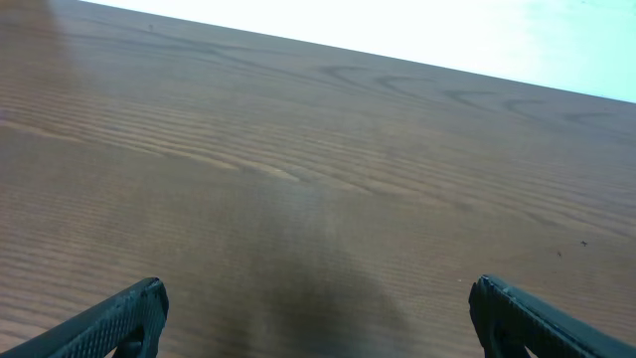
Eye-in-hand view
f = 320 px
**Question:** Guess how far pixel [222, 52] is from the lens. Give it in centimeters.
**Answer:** Pixel [222, 52] sits about 50.1 cm away.

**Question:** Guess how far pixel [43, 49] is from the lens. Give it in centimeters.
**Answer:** Pixel [43, 49] sits about 43.4 cm away.

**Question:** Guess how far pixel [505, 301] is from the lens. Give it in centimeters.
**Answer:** Pixel [505, 301] sits about 8.0 cm away.

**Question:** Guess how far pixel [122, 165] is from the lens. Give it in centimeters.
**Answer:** Pixel [122, 165] sits about 30.5 cm away.

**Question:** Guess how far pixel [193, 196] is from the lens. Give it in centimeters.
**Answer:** Pixel [193, 196] sits about 29.0 cm away.

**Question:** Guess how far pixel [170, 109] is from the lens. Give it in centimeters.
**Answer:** Pixel [170, 109] sits about 37.6 cm away.

